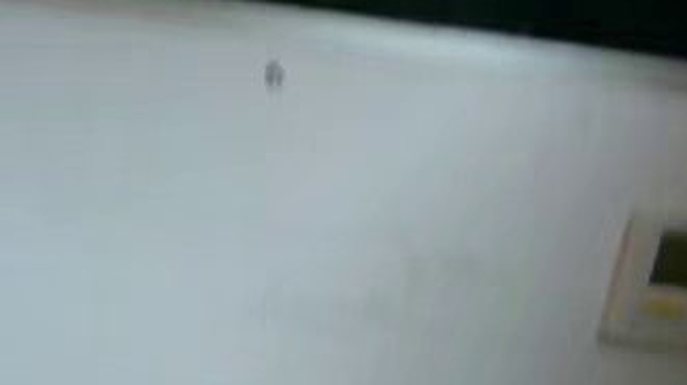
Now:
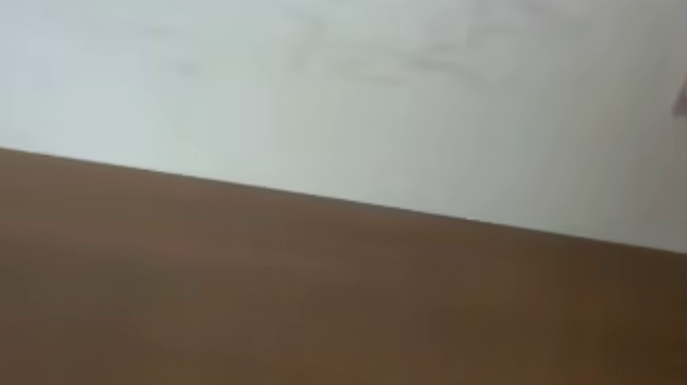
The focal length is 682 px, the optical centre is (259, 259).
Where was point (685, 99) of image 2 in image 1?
[603, 335]
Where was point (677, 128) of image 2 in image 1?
[600, 360]
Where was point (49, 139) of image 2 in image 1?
[34, 380]
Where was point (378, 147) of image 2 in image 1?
[336, 381]
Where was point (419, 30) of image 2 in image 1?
[365, 281]
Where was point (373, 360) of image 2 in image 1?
out of view
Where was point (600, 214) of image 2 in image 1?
out of view
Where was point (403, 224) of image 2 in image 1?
out of view
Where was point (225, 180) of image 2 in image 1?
out of view
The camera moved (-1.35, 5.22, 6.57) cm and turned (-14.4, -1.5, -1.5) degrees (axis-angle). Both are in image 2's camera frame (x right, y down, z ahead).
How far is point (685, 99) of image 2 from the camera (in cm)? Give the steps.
In image 1: (603, 335)
Lens distortion: small
Corrected for the turn = (603, 335) rotated by (14.4, 1.5, 1.5) degrees = (627, 172)
Shift in y = 172 - 99 = 73 px
Pixels from centre = 172 - 259 = -87 px
Depth = (focal length · move down - pixels from centre · move ahead) / shift = (682 · 5.22 - (-87) · 6.57) / 73 = (3560.04 - (-571.59)) / 73 = 4131.63 / 73 = 56.6 cm
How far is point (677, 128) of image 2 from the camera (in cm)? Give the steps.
In image 1: (600, 360)
Lens distortion: small
Corrected for the turn = (600, 360) rotated by (14.4, 1.5, 1.5) degrees = (620, 197)
Shift in y = 197 - 128 = 69 px
Pixels from centre = 197 - 259 = -62 px
Depth = (focal length · move down - pixels from centre · move ahead) / shift = (682 · 5.22 - (-62) · 6.57) / 69 = (3560.04 - (-407.34)) / 69 = 3967.38 / 69 = 57.5 cm
